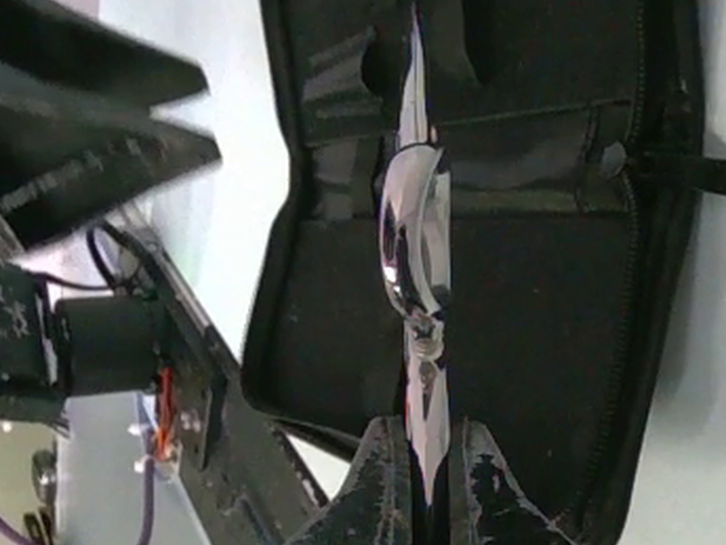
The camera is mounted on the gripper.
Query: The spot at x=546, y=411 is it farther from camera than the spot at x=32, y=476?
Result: no
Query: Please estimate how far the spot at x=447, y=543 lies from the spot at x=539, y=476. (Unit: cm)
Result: 14.5 cm
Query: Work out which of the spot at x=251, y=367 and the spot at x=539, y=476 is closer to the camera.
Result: the spot at x=539, y=476
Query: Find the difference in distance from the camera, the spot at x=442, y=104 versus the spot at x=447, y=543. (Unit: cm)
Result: 19.0 cm
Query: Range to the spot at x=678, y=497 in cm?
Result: 22.9 cm
